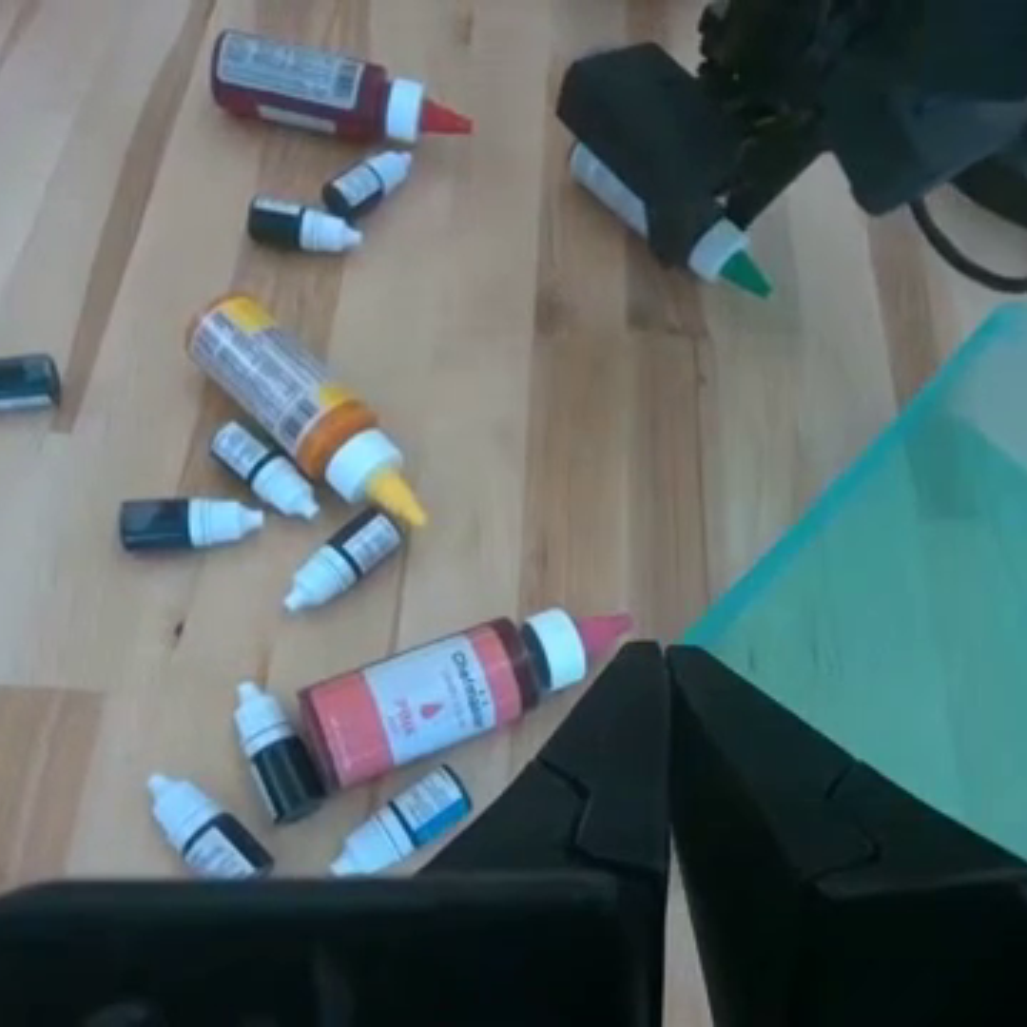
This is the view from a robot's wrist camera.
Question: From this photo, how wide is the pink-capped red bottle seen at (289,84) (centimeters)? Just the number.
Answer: 3.5

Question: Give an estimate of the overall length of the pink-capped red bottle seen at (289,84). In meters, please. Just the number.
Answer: 0.121

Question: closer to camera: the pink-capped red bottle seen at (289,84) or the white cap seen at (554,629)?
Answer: white cap

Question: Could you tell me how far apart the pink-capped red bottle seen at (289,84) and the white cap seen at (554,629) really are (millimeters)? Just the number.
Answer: 288

